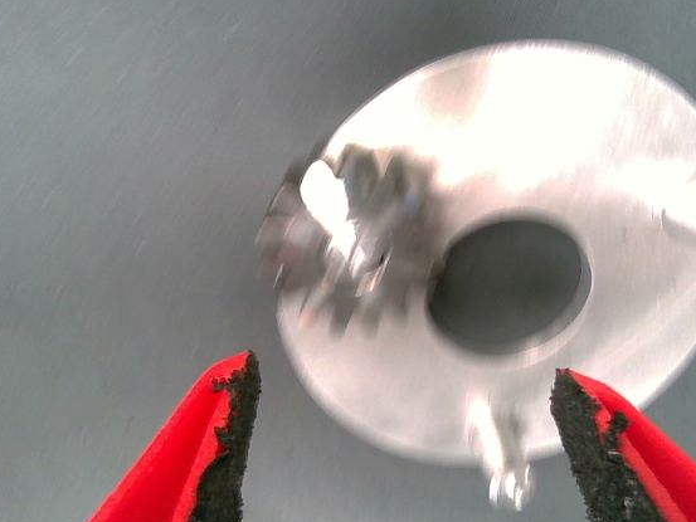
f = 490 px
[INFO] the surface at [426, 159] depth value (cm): 12.3
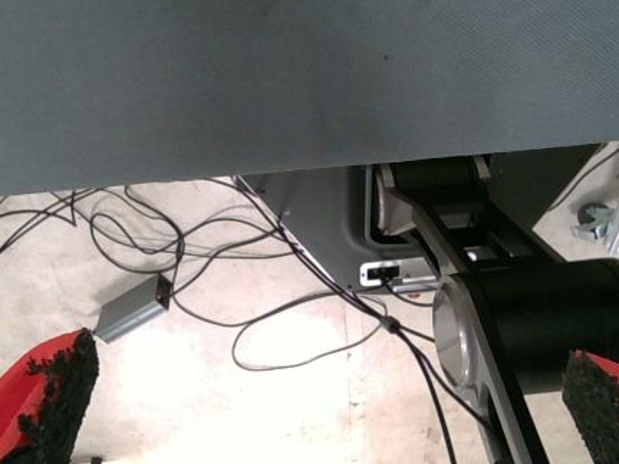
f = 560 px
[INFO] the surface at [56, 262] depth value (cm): 132.5
